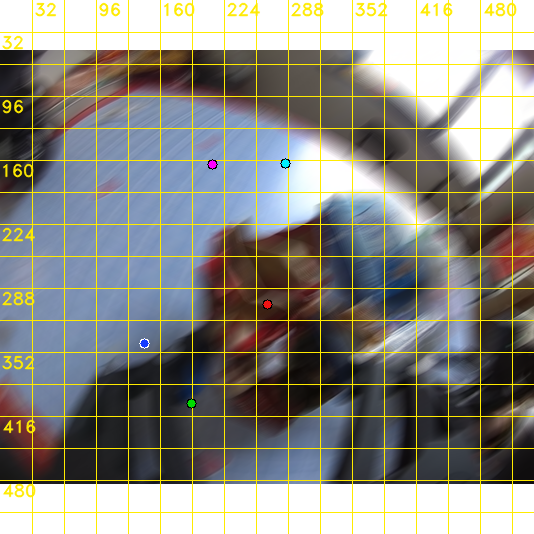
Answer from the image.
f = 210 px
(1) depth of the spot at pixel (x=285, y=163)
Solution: 0.298 m
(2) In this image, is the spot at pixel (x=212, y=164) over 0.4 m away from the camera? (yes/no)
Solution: no
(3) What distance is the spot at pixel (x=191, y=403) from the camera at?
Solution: 0.123 m
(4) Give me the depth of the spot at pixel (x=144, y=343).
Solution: 0.131 m
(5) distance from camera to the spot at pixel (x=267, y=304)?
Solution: 0.100 m
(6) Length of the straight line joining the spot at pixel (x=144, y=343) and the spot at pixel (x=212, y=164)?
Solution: 0.225 m
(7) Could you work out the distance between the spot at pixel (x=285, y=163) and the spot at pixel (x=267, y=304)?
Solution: 0.269 m
